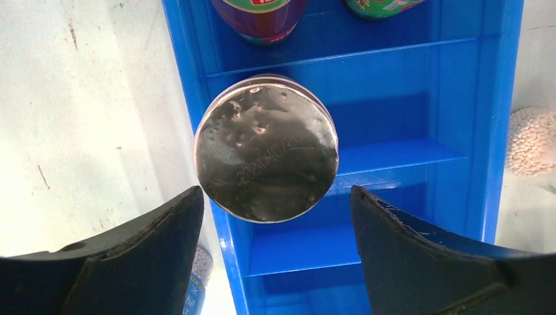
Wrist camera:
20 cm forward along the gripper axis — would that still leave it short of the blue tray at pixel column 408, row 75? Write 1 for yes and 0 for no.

0

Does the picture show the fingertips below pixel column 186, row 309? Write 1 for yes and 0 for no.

0

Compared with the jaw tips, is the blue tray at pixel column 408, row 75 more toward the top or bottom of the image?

Top

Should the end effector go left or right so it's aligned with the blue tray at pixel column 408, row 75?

Right!

